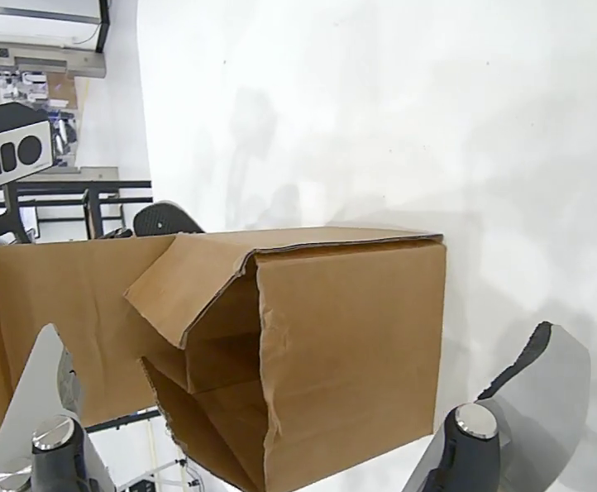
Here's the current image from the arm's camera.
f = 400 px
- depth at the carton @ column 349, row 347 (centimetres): 13.0
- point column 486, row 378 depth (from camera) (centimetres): 14.2
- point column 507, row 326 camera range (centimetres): 13.5
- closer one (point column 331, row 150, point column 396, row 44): point column 396, row 44
